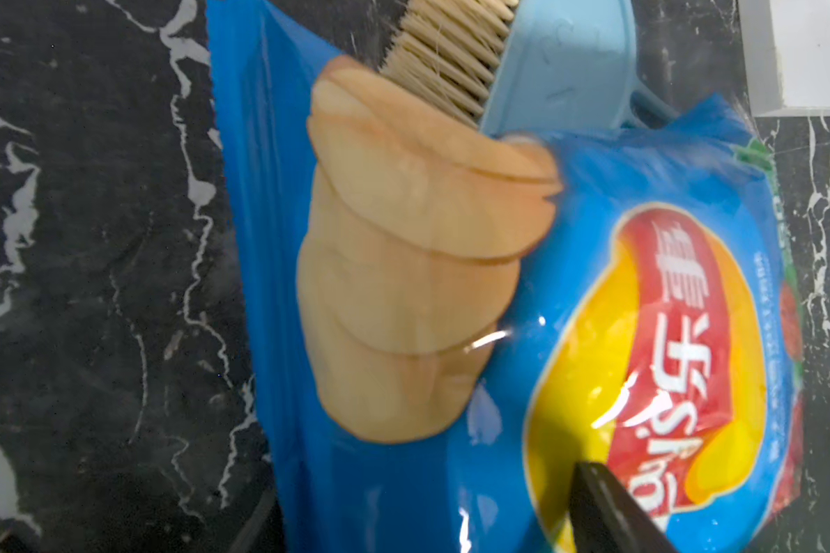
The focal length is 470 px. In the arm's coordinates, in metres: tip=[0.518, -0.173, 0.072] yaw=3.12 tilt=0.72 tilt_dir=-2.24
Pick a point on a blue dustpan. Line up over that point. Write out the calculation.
Blue dustpan: pixel (566, 80)
Going straight down, the gripper lands at: (438, 486)
Offset right in the image ≈ 0.086 m
Offset up in the image ≈ 0.112 m
Image right, in the arm's axes = (cos(yaw), sin(yaw)) = (cos(3.12), sin(3.12)) = (-1.000, 0.022)
Image up, in the arm's axes = (-sin(yaw), cos(yaw)) = (-0.022, -1.000)
Move = offset right × image right + offset up × image up = 0.086 × (-1.000, 0.022) + 0.112 × (-0.022, -1.000) = (-0.088, -0.110) m
Target = tip + move = (0.518, -0.173) + (-0.088, -0.110) = (0.430, -0.283) m
Length of the move = √((-0.088)² + (-0.110)²) = 0.141 m
Already lined up (within 0.02 m)? 0.141 ≥ 0.02, so no
